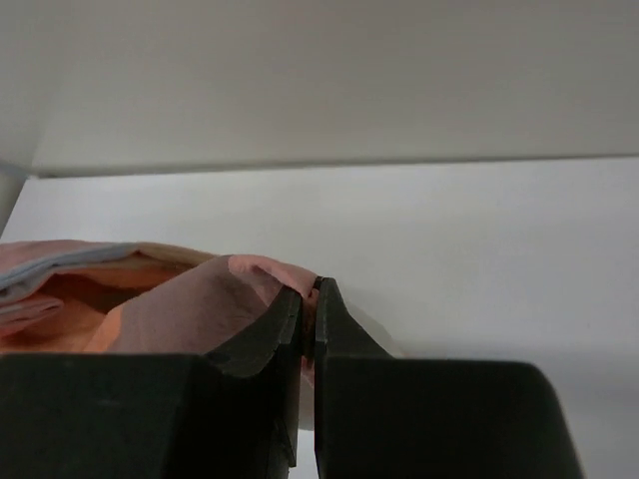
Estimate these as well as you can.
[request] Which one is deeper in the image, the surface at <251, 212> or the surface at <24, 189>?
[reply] surface at <24, 189>
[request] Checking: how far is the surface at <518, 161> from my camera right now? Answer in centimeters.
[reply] 50.5
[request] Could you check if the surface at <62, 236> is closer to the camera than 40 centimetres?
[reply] No
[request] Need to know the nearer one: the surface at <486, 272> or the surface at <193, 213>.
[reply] surface at <486, 272>
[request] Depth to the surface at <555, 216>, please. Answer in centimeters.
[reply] 46.7
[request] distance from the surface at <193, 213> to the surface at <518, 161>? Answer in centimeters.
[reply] 47.4
